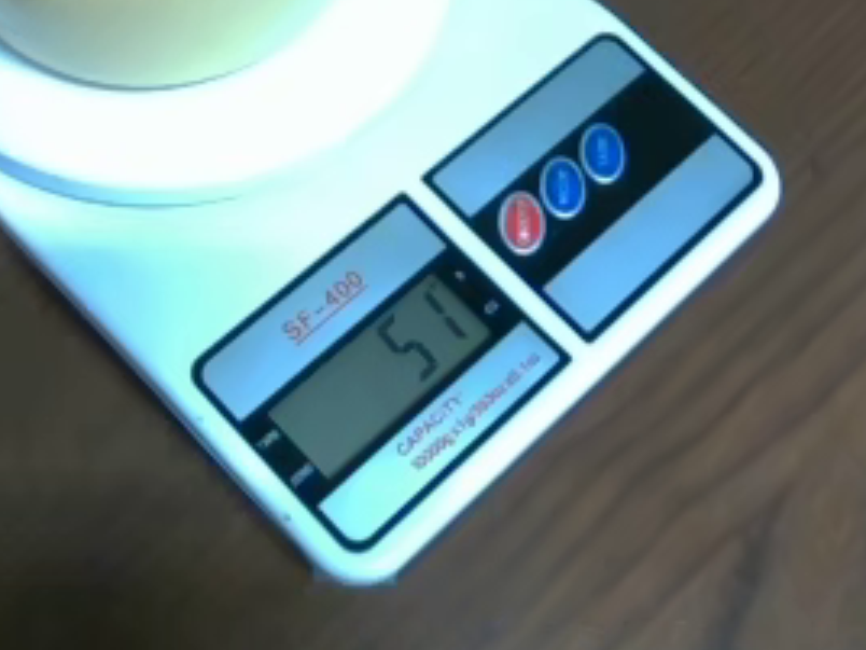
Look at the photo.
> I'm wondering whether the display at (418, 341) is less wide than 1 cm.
no
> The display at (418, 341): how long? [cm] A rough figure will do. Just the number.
5
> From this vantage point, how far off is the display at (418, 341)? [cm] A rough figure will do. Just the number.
24
